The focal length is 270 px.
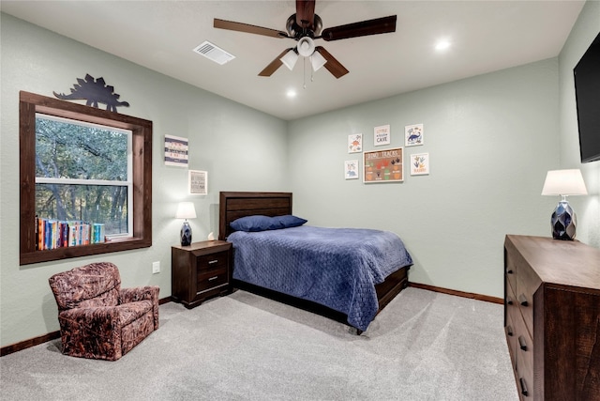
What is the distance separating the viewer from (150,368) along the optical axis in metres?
1.94

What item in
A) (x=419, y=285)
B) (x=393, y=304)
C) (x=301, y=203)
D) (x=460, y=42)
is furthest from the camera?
(x=301, y=203)

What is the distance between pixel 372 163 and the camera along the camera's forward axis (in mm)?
4102

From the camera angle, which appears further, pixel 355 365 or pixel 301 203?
pixel 301 203

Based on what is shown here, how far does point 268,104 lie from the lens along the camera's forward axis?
4.31m

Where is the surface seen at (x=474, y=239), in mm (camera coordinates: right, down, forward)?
(2164, 487, 3295)

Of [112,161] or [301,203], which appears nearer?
[112,161]

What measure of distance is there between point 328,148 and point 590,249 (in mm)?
3419

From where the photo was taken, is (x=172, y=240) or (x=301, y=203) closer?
(x=172, y=240)

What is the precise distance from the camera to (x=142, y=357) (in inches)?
81.7

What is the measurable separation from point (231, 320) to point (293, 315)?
66cm

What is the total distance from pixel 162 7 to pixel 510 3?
107 inches

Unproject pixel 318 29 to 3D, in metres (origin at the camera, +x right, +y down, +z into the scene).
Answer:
(0.14, -1.33, 2.07)

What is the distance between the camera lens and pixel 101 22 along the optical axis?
227 cm

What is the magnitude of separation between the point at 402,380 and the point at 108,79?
3.79 meters

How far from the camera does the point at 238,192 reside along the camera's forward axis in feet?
13.6

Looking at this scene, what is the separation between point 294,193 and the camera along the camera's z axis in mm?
5125

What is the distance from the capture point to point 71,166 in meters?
2.69

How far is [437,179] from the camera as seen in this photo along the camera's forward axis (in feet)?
11.7

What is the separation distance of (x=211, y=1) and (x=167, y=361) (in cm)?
276

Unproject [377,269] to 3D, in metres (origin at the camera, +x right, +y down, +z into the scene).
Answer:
(0.77, 0.69, 2.64)

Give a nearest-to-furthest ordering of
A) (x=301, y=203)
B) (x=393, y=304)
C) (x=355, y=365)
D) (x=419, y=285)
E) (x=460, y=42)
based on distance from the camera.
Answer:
(x=355, y=365), (x=460, y=42), (x=393, y=304), (x=419, y=285), (x=301, y=203)

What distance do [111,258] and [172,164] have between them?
4.08ft
